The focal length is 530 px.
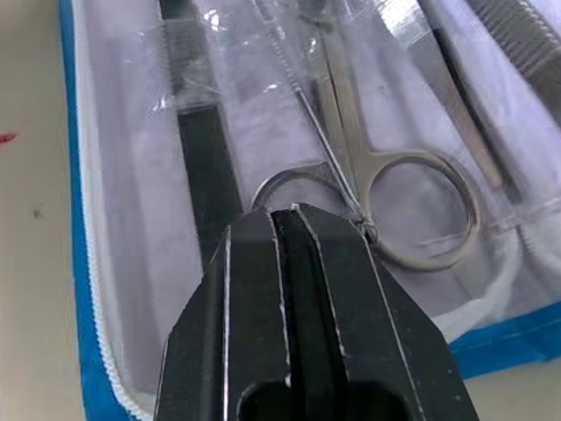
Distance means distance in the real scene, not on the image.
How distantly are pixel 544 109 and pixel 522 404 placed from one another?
0.055 meters

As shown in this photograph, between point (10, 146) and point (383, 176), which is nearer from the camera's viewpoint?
point (383, 176)

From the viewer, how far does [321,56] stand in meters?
0.128

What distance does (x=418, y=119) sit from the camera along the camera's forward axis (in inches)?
4.62

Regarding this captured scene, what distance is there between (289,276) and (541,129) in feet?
0.211

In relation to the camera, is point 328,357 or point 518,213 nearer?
point 328,357

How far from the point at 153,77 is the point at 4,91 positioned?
66 mm

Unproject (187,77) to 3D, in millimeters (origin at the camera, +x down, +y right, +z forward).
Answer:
(-34, -24, 132)

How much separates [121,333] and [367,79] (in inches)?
3.05

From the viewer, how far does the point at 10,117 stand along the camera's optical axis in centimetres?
15.8

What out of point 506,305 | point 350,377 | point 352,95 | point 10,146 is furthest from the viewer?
point 10,146

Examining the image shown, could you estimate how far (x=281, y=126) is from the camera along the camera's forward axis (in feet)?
0.396

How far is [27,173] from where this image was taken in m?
0.145

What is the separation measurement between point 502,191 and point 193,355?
70 mm

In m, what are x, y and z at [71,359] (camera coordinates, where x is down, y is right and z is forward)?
(0.033, -0.047, 0.115)

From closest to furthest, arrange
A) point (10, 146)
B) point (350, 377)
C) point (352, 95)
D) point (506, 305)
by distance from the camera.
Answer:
point (350, 377)
point (506, 305)
point (352, 95)
point (10, 146)

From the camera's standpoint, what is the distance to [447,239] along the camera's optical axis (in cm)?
10.4

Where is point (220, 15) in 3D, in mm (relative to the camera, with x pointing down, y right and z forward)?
(-53, -16, 141)

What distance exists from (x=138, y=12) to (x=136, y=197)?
0.206 ft

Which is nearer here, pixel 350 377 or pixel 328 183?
pixel 350 377

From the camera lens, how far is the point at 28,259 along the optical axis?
132 mm

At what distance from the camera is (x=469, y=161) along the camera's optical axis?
0.109 m

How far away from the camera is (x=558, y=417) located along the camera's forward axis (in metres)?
0.092
